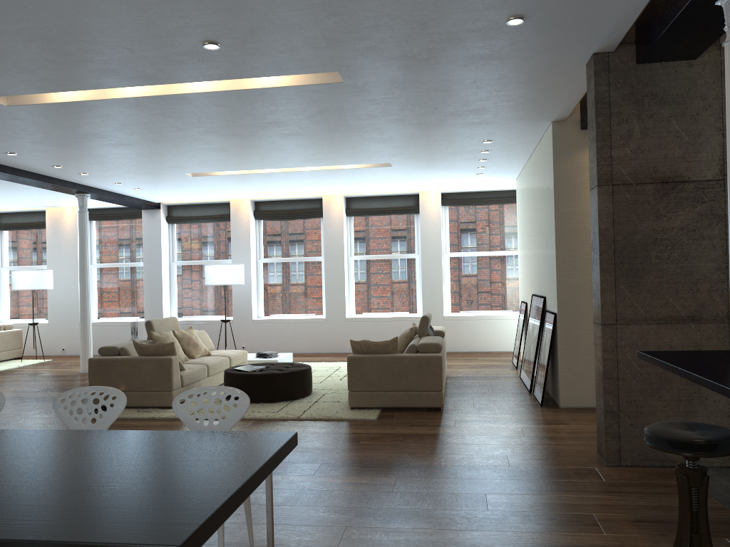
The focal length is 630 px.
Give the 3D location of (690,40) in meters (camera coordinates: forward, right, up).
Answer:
(4.12, 2.12, 1.52)

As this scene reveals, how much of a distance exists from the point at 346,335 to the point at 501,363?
318cm

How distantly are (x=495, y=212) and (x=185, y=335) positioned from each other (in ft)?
20.6

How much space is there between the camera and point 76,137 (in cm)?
676

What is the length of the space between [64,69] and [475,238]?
8582 millimetres

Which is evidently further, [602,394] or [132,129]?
[132,129]

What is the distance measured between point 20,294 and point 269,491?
499 inches

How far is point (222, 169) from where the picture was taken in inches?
352

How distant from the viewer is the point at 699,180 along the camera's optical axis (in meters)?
4.48

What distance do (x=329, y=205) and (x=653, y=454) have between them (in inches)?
331

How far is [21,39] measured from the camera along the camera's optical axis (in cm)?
407

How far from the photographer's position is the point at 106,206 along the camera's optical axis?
12.8m

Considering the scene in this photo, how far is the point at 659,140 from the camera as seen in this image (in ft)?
14.8

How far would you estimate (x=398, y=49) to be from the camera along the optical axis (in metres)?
4.42

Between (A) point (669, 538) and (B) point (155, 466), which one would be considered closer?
(B) point (155, 466)

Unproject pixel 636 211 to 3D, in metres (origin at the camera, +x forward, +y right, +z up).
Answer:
(4.54, 1.95, 0.44)

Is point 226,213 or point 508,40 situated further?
point 226,213

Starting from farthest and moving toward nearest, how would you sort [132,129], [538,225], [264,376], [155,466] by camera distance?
[538,225] → [264,376] → [132,129] → [155,466]

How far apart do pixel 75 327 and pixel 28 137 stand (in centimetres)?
694

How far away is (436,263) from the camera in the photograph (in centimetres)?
1175

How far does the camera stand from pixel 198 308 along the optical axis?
12765mm

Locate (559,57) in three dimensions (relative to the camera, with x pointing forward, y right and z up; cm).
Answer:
(466, 143, 160)

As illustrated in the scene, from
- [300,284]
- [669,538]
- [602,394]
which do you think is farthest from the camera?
[300,284]
